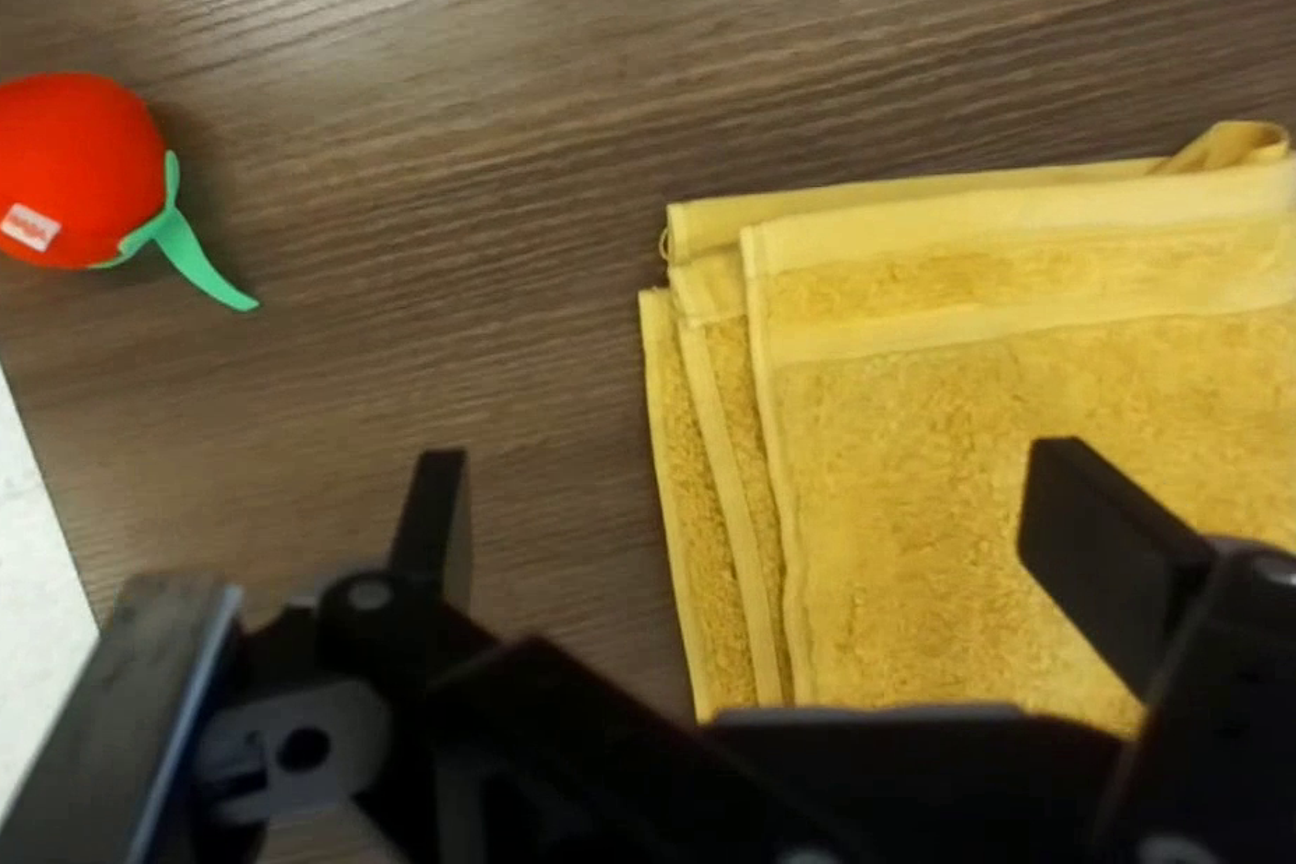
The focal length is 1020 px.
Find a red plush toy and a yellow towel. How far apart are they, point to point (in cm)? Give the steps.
Red plush toy: at (60, 166), depth: about 24.9 cm
Yellow towel: at (997, 418), depth: about 28.8 cm
Offset across the image: about 25.1 cm
Depth offset = 28.8 - 24.9 = 3.9 cm
Distance = sqrt(offset across the image^2 + depth offset^2) = sqrt(25.1^2 + 3.9^2) = 25.4 cm
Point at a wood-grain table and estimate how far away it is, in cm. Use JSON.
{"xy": [436, 110], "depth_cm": 28.4}
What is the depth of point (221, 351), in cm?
29.9
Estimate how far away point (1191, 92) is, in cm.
27.6
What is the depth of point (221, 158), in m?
0.289
